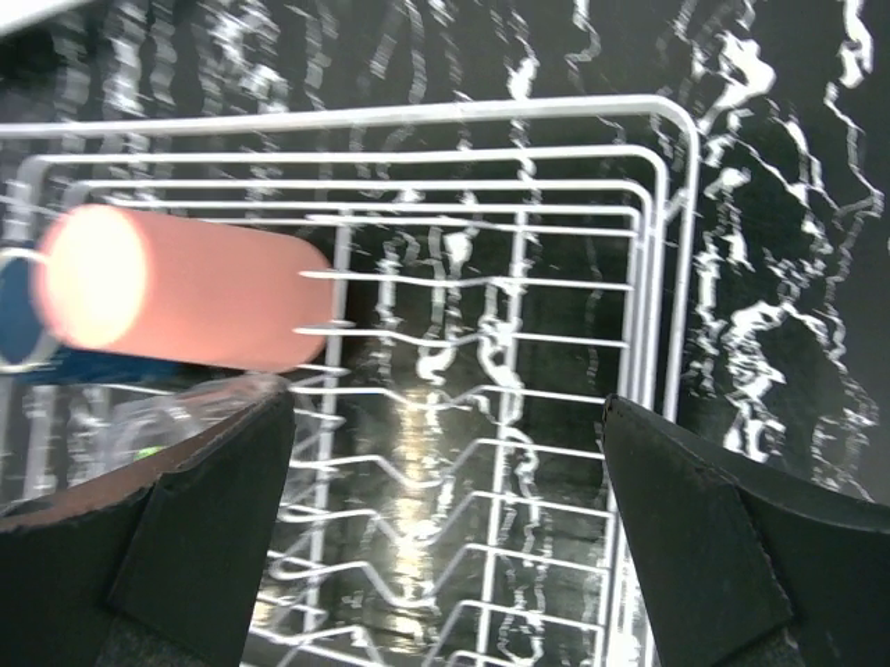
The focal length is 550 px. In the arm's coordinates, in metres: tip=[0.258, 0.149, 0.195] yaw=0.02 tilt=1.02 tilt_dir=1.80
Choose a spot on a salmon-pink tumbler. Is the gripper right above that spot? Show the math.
Salmon-pink tumbler: pixel (141, 284)
Going straight down, the gripper lands at: (546, 406)
Gap right in the picture ≈ -0.134 m
Gap up in the picture ≈ 0.049 m
Picture right, in the arm's axes = (cos(yaw), sin(yaw)) = (cos(0.02), sin(0.02)) = (1.000, 0.020)
Picture up, in the arm's axes = (-sin(yaw), cos(yaw)) = (-0.020, 1.000)
Move = gap right × picture right + gap up × picture up = -0.134 × (1.000, 0.020) + 0.049 × (-0.020, 1.000) = (-0.135, 0.046) m
New position = tip + move = (0.258, 0.149) + (-0.135, 0.046) = (0.123, 0.195) m
Distance to move = √((-0.135)² + 0.046²) = 0.143 m
Lined up (within 0.02 m)? 0.143 ≥ 0.02, so no
